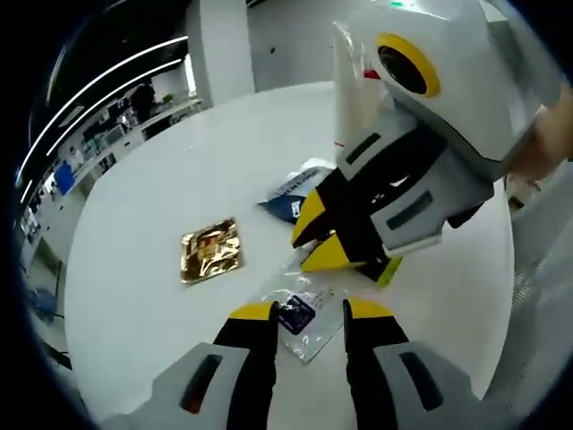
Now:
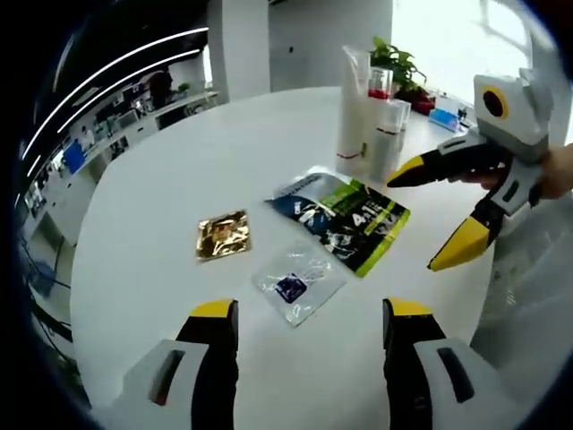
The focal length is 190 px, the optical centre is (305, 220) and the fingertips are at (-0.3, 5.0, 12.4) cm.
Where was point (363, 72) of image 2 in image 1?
[358, 49]
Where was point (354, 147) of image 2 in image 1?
[354, 134]
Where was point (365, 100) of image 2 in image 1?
[362, 81]
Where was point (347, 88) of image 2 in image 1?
[342, 71]
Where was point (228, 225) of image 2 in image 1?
[215, 238]
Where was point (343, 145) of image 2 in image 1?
[341, 133]
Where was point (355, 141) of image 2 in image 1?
[354, 126]
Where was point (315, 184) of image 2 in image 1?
[313, 180]
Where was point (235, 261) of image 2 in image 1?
[225, 281]
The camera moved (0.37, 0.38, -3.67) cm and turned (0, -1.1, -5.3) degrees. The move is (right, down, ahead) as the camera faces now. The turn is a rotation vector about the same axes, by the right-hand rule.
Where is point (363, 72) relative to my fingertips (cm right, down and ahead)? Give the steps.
In image 1: (358, 49)
Lens distortion: too large to triangulate
Depth by eye ≈ 17.4 cm
Right of the camera ≈ 7.3 cm
Down from the camera ≈ -18.5 cm
From the fingertips = (right, down, depth) - fingertips = (7.3, -18.5, 17.4) - (-0.3, 5.0, 12.4) = (7.6, -23.5, 5.0) cm
Would the fingertips close on that exact spot? no
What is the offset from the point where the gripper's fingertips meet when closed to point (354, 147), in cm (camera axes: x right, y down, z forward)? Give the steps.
In image 1: (354, 134)
Lens distortion: small
With the camera's turn undone = (354, 134) rotated by (0, 1.1, 5.3) degrees = (366, 139)
Shift in x = 366 - 354 = 12 px
Pixels from centre = 366 - 305 = 61 px
Depth = (focal length * move right - pixels from centre * move ahead) / shift = (190 * 0.37 - 61 * (-3.67)) / 12 = (70.3 - (-223.87)) / 12 = 294.17 / 12 = 24.5 cm
Right of the camera ≈ 6.9 cm
Down from the camera ≈ -10.3 cm
From the fingertips = (right, down, depth) - fingertips = (6.9, -10.3, 24.5) - (-0.3, 5.0, 12.4) = (7.2, -15.3, 12.1) cm
Would the fingertips close on that exact spot? no
